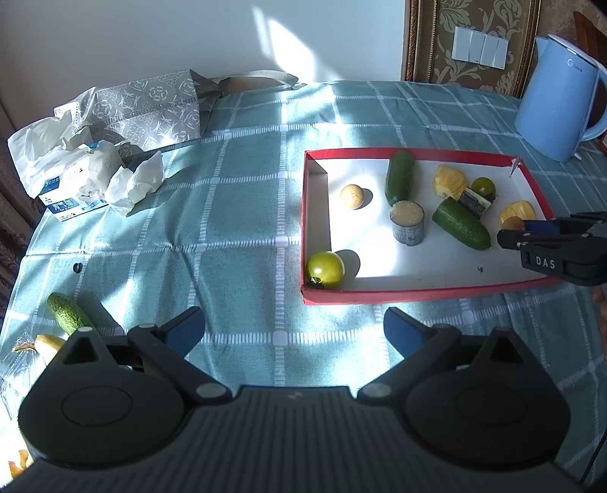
How much distance separates the camera from the grey patterned gift bag at (x=148, y=106)?
a: 380 millimetres
b: 194 millimetres
c: 745 millimetres
d: 1461 millimetres
Answer: a: 380 millimetres
Is pixel (x=97, y=78) more than 1100 millimetres from where the picture was taken?
a: No
b: Yes
Answer: a: No
Distance of the teal checked tablecloth at (x=235, y=227) from the lens?
a: 74 millimetres
b: 120 millimetres
c: 194 millimetres
d: 315 millimetres
Answer: d: 315 millimetres
How much further from the camera does the tissue pack at (x=72, y=197) appear to be than pixel (x=391, y=358)?
a: 112 millimetres
b: 195 millimetres
Answer: a: 112 millimetres
Tell me how far into the scene the plain white wall at (x=189, y=34) sits, measured from the camera.
a: 293 millimetres
b: 520 millimetres
Answer: b: 520 millimetres
In this picture, how far from the camera is pixel (x=254, y=153)?
a: 394 millimetres
b: 244 millimetres
Answer: a: 394 millimetres
What's the depth of pixel (x=82, y=100) in this frame?
a: 344 millimetres
b: 181 millimetres
Answer: a: 344 millimetres
30 millimetres — is pixel (x=496, y=379) closer than that to the camera?
a: Yes
b: No
Answer: b: No
